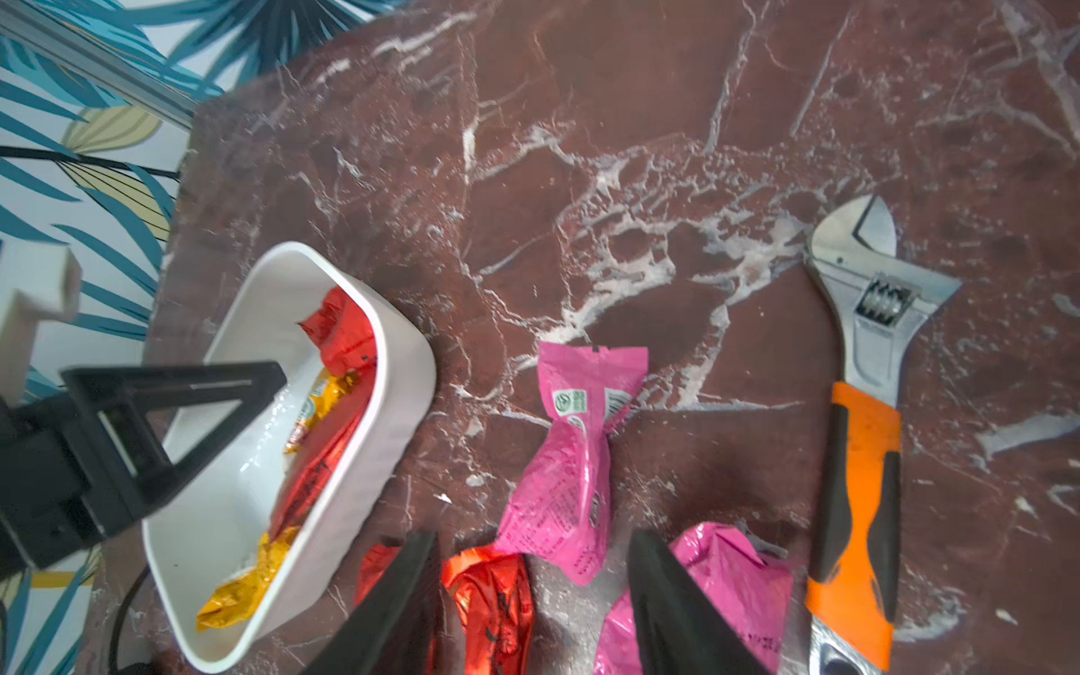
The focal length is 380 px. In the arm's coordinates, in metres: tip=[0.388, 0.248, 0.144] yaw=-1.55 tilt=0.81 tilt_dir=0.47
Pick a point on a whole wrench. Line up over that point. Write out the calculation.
Whole wrench: at (859, 468)
Going straight down, the gripper lands at: (628, 488)
Offset right in the image ~ 0.099 m
Offset up in the image ~ 0.015 m
Image right, in the arm's axes = (cos(yaw), sin(yaw)) = (cos(-1.55), sin(-1.55)) = (0.021, -1.000)
Image up, in the arm's axes = (-sin(yaw), cos(yaw)) = (1.000, 0.021)
Move = offset right * image right + offset up * image up = 0.099 * (0.021, -1.000) + 0.015 * (1.000, 0.021) = (0.017, -0.099) m
Target = tip + move = (0.388, 0.248) + (0.017, -0.099) = (0.405, 0.149) m
Length of the move = sqrt(0.017**2 + (-0.099)**2) = 0.100 m
Lined up to begin with (within 0.02 m)? 0.100 >= 0.02, so no
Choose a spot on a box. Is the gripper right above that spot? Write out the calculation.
Box: at (408, 374)
Going straight down, the gripper lands at: (628, 488)
Offset right in the image ~ -0.122 m
Offset up in the image ~ 0.060 m
Image right, in the arm's axes = (cos(yaw), sin(yaw)) = (cos(-1.55), sin(-1.55)) = (0.021, -1.000)
Image up, in the arm's axes = (-sin(yaw), cos(yaw)) = (1.000, 0.021)
Move = offset right * image right + offset up * image up = -0.122 * (0.021, -1.000) + 0.060 * (1.000, 0.021) = (0.057, 0.123) m
Target = tip + move = (0.388, 0.248) + (0.057, 0.123) = (0.445, 0.371) m
Length of the move = sqrt(0.057**2 + 0.123**2) = 0.136 m
Lined up (within 0.02 m)? 0.136 >= 0.02, so no
